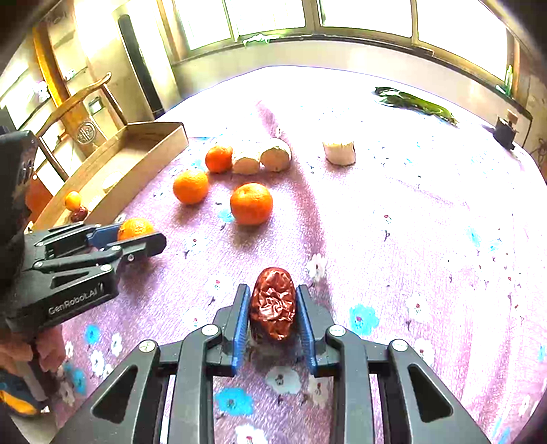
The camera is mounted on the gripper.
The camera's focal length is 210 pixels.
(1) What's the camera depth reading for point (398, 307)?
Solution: 11.2 cm
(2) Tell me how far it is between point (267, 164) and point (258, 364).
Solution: 17.0 cm
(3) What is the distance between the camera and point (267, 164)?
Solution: 19.5 cm
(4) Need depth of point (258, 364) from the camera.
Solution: 10.9 cm
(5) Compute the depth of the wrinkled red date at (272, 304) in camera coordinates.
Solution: 10.5 cm
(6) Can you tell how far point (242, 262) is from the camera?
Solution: 15.1 cm
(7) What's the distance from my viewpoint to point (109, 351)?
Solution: 11.7 cm
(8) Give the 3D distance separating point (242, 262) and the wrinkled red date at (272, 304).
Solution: 5.3 cm
